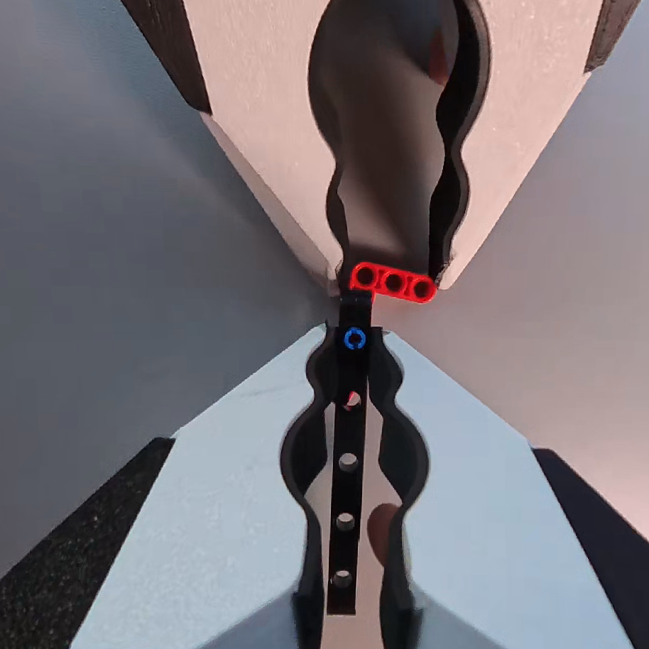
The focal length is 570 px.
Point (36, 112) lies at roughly 0.16 metres from the camera.
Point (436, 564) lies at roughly 0.07 metres from the camera.
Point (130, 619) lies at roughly 0.07 metres from the camera.
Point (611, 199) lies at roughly 0.16 metres from the camera.
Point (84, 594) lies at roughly 0.07 metres from the camera.
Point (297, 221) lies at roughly 0.13 metres from the camera.
